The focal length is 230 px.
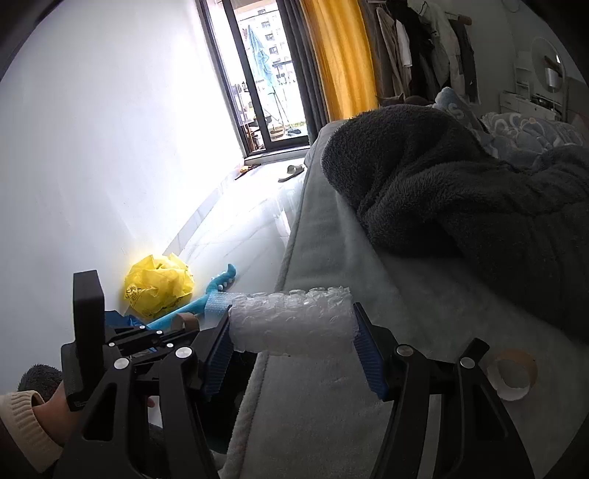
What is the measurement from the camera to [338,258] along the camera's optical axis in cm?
29.3

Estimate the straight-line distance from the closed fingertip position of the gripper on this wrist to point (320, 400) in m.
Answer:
0.10

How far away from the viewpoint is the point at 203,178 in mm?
1524

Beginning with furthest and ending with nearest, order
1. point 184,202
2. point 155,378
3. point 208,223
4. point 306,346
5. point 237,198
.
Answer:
1. point 237,198
2. point 208,223
3. point 184,202
4. point 306,346
5. point 155,378

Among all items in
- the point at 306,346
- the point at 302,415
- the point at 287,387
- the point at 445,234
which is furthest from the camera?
the point at 445,234

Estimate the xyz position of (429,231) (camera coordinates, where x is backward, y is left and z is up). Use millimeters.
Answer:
(-226, -154, 19)

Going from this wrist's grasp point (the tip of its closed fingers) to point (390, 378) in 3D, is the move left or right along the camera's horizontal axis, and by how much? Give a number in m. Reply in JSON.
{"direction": "right", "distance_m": 0.032}

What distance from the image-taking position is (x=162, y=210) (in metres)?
1.12

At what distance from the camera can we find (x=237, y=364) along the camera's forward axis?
543 mm

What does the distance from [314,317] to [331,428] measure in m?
0.12

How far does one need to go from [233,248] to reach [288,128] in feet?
5.03

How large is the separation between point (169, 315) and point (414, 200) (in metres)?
0.92

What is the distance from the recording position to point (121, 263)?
2.727 ft

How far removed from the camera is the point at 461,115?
40.1 cm

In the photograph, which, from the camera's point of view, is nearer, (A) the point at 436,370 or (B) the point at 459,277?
(A) the point at 436,370

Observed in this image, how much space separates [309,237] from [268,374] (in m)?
0.21

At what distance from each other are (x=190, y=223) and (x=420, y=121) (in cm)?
140.4

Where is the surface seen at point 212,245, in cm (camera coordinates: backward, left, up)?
(-120.8, 45.2, 1.3)

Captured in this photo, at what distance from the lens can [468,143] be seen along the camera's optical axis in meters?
0.23

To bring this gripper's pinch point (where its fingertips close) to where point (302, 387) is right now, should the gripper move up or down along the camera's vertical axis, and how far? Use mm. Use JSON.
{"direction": "down", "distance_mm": 87}

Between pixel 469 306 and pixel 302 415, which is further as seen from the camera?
pixel 469 306

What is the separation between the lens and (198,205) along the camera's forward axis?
4.757 ft

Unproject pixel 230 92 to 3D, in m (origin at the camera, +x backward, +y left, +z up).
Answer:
(-1.765, 0.623, 1.522)

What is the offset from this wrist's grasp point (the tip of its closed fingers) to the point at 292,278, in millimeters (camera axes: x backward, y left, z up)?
(-166, 3, -3)

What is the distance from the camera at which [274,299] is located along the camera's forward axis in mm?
111

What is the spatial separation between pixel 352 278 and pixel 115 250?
104.0cm

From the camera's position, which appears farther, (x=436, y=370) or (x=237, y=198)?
(x=237, y=198)
